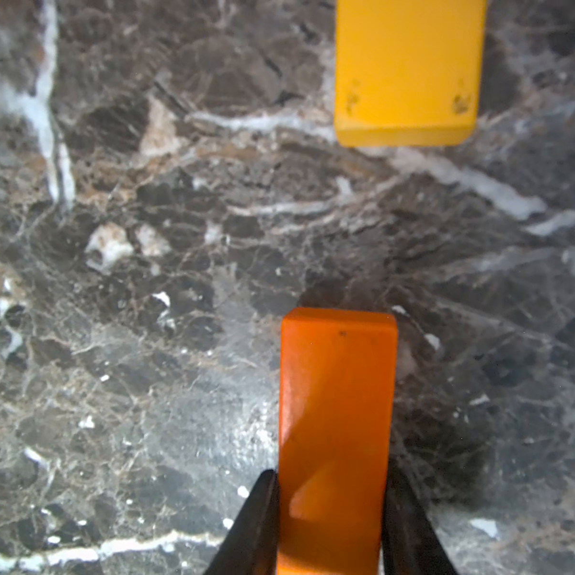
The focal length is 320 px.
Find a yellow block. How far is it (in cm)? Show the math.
Pixel: (407, 44)
Edges: (336, 73), (480, 73)
Apparent size = 480 - 336 = 144 px
True size ≈ 2.9 cm
Distance = focal length · true size / apparent size = 320 · 2.9 / 144 = 6.4 cm
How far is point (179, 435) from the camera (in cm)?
10.7
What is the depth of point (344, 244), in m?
0.088
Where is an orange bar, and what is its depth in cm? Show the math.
Pixel: (337, 346)
Edges: (279, 441), (388, 444)
Apparent size = √((388 - 279)² + (444 - 441)²) = 109 px
True size ≈ 2.8 cm
Distance = focal length · true size / apparent size = 320 · 2.8 / 109 = 8.2 cm
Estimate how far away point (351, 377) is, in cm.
7.8
